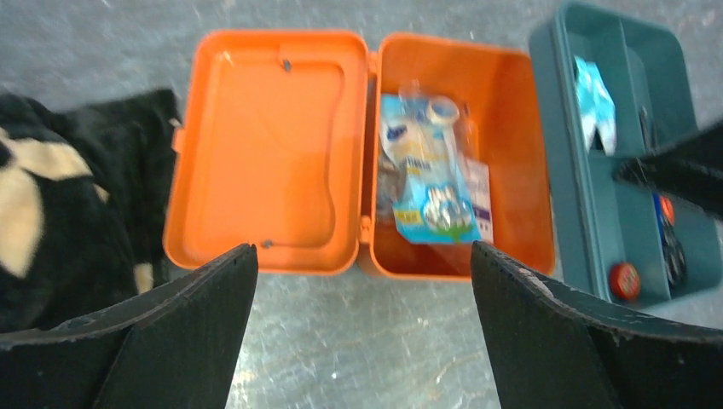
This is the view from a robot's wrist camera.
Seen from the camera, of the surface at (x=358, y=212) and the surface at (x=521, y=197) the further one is the surface at (x=521, y=197).
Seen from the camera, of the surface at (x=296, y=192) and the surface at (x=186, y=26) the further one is the surface at (x=186, y=26).
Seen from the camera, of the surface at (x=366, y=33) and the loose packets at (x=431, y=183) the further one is the surface at (x=366, y=33).
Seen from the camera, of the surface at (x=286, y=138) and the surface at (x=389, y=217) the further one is the surface at (x=389, y=217).
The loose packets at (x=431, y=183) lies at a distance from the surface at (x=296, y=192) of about 5.2 inches.
